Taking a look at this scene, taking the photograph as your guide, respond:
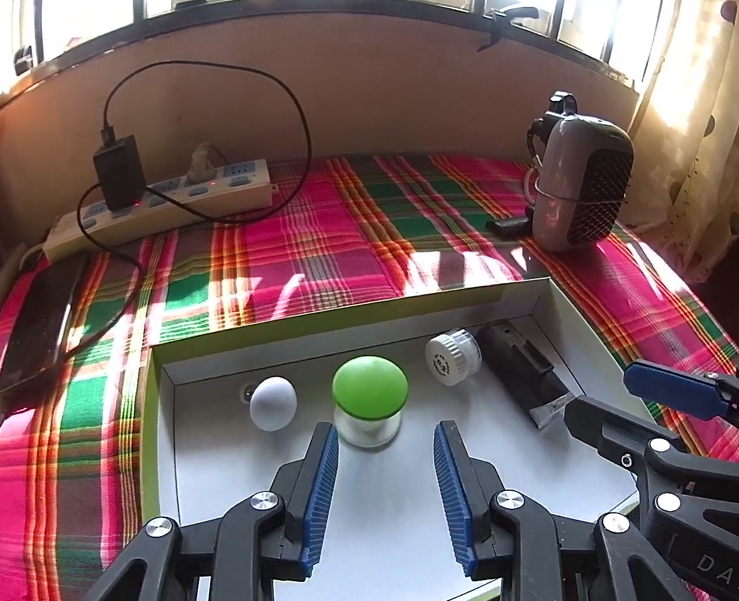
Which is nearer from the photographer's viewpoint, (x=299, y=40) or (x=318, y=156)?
(x=299, y=40)

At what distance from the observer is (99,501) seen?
0.404 feet

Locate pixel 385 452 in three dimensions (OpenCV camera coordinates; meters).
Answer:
(0.007, 0.073, 0.160)

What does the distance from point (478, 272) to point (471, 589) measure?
8.67 inches

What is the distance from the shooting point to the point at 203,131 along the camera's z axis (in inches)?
14.15

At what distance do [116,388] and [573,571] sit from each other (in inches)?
9.24

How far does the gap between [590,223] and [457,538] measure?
0.988 ft

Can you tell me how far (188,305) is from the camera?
0.739 feet

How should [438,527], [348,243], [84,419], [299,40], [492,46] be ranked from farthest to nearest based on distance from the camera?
[492,46]
[299,40]
[348,243]
[84,419]
[438,527]

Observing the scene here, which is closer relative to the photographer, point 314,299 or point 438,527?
point 438,527

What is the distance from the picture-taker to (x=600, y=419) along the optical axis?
108 mm

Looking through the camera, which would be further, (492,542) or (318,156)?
(318,156)

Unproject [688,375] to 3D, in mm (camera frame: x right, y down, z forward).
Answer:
(144, 29, 110)

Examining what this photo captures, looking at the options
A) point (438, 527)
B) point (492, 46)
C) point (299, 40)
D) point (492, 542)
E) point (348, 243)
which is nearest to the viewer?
point (492, 542)

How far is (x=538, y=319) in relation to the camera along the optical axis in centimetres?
22.7

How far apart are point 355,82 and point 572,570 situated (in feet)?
1.53

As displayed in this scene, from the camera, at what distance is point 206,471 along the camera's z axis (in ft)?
0.47

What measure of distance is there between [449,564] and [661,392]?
0.416 feet

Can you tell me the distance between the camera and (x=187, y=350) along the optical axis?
0.537 ft

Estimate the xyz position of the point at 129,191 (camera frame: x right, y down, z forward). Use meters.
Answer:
(-0.237, -0.114, 0.284)

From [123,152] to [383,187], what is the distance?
0.27 meters

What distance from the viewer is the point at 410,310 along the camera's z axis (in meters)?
0.20

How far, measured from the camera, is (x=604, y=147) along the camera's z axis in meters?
0.23
